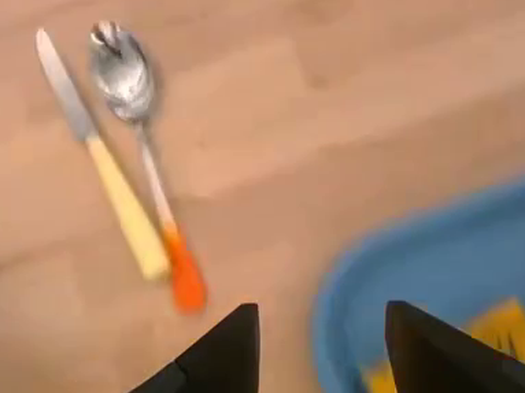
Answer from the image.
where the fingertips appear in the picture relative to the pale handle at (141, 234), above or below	below
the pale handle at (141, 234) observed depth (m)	0.29
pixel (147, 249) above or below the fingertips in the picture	above
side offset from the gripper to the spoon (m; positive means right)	-0.12
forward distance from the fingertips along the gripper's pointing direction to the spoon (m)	0.23
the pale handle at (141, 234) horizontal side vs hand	left
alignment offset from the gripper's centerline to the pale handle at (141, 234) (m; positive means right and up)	-0.10, -0.04
